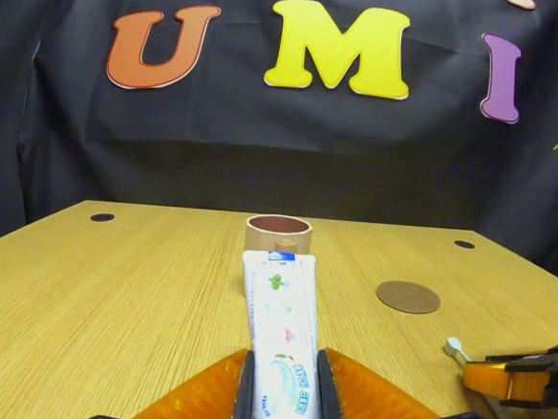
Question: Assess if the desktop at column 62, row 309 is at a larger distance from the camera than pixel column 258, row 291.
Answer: Yes

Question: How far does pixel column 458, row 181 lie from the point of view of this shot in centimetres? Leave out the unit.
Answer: 67.6

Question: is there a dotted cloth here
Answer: No

